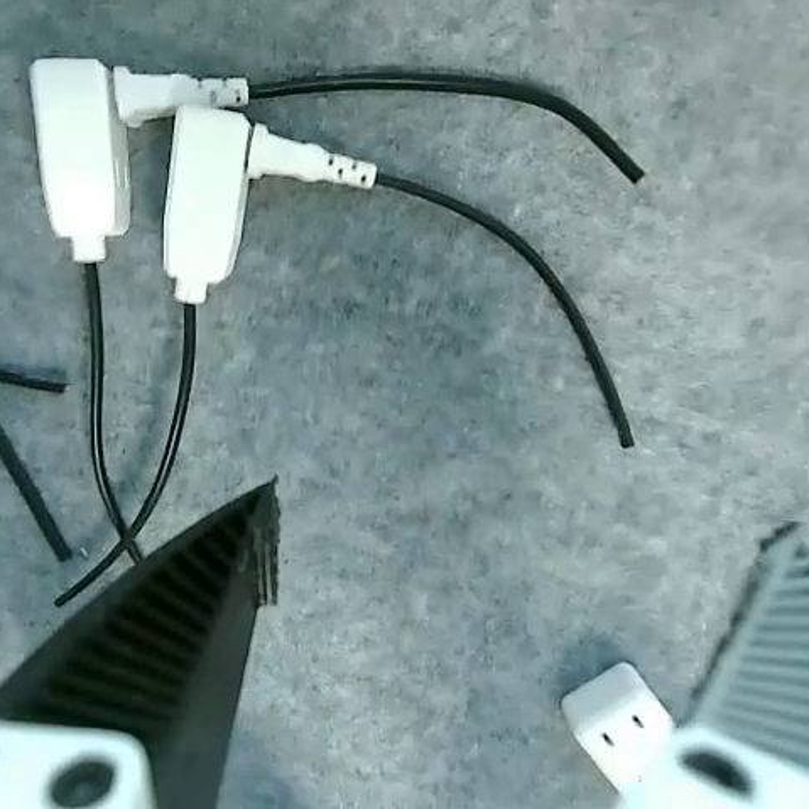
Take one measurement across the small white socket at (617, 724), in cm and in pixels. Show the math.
Physical span ≈ 2.8 cm
Endpoints: (585, 749), (656, 695)
Apparent span = √((656 - 585)² + (749 - 695)²) = 89 px
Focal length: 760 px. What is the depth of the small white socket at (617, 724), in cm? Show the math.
Depth = focal length × physical span / apparent span = 760 × 2.8 / 89 = 23.9 cm
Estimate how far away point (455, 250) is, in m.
0.215
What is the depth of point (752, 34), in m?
0.198
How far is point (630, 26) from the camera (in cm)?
19.9
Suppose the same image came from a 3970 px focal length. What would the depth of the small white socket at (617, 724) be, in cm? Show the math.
Depth = focal length × physical span / apparent span = 3970 × 2.8 / 89 = 124.9 cm
